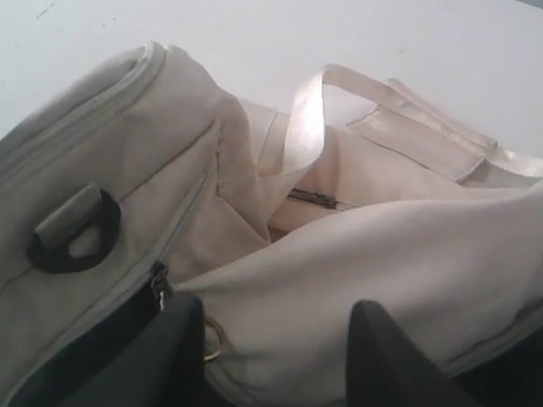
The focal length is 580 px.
1. From the camera, how far is the surface at [379, 352]?
Approx. 3.7 in
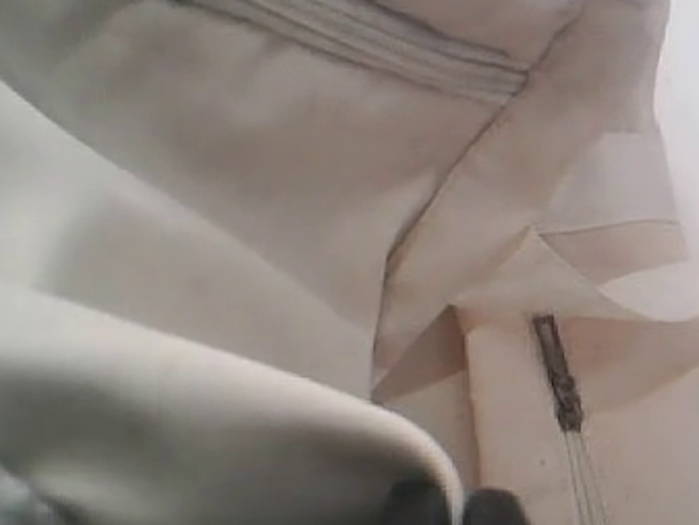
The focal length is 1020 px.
2. From the camera, how far is the surface at [258, 177]?
Approx. 11.0 in
